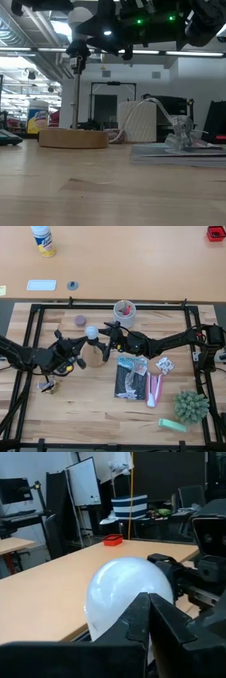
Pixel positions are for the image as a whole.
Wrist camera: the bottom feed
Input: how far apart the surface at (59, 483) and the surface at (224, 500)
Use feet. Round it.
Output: 12 ft
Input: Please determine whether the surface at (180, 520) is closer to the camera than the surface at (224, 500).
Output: No
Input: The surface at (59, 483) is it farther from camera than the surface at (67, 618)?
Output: Yes
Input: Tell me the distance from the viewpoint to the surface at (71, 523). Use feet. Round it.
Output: 12 ft
